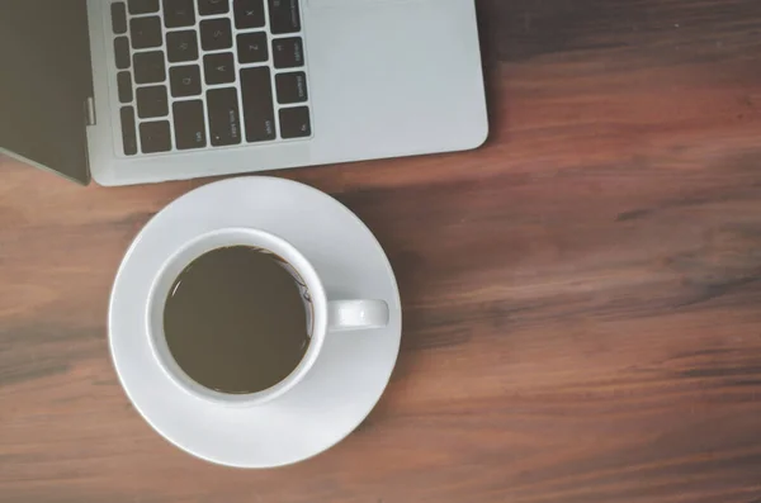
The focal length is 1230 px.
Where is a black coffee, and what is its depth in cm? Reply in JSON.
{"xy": [236, 321], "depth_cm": 65.8}
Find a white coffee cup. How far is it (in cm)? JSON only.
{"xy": [303, 276], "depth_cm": 62.8}
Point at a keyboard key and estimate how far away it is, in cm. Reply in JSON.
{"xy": [258, 104], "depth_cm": 67.1}
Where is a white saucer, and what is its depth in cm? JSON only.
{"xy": [340, 352], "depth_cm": 65.8}
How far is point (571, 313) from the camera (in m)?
0.68
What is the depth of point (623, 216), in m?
0.68
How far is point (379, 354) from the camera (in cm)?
65.6
